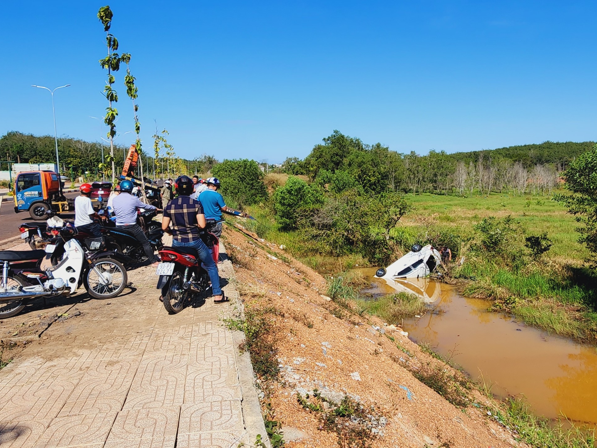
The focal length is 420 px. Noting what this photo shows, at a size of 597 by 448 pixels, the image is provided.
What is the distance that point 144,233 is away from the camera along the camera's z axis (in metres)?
8.05

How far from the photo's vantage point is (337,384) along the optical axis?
170 inches

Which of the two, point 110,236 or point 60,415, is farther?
point 110,236

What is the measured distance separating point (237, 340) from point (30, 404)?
1.97 meters

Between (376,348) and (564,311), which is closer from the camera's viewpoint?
(376,348)

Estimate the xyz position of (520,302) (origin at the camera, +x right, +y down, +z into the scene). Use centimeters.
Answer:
(611, 217, 1140)

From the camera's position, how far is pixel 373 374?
499 cm

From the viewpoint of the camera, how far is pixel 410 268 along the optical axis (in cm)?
1393

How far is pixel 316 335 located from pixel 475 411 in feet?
8.12

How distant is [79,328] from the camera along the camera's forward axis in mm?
5290

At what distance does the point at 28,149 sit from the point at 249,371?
6577 centimetres

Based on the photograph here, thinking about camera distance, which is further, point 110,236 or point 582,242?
point 582,242

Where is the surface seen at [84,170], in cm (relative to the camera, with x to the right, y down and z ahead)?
(-2773, -691, 5481)

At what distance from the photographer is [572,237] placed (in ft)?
61.7

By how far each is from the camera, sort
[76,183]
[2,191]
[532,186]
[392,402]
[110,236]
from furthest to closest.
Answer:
1. [532,186]
2. [76,183]
3. [2,191]
4. [110,236]
5. [392,402]

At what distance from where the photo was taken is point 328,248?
56.7 ft

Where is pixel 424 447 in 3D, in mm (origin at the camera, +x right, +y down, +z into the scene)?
(1155, 2052, 3833)

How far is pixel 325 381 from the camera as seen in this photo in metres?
4.31

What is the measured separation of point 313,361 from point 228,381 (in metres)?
1.11

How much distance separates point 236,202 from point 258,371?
23.2 m

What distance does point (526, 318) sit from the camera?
417 inches

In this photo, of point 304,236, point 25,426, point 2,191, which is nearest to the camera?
point 25,426

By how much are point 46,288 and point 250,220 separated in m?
14.8
